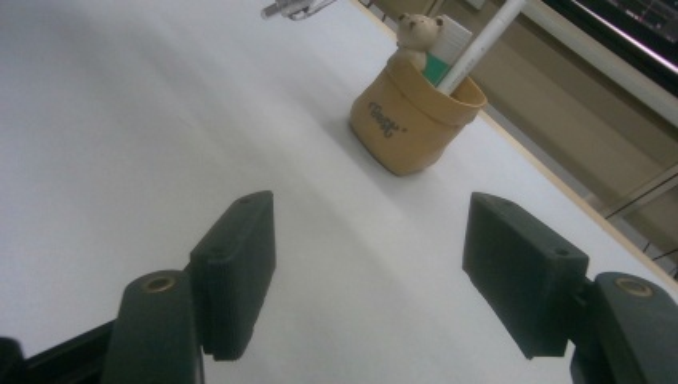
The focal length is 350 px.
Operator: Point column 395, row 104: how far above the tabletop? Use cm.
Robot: about 4.9 cm
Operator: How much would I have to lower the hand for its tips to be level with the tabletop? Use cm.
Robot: about 8.2 cm
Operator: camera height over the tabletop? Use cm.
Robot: about 15.5 cm
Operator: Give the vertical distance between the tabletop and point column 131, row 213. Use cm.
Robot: about 0.0 cm
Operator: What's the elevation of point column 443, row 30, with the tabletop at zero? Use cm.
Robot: about 10.1 cm
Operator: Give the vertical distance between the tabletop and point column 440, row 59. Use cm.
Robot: about 8.4 cm
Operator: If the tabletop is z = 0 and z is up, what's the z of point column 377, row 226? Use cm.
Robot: about 0.0 cm
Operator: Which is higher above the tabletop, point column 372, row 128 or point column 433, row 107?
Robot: point column 433, row 107
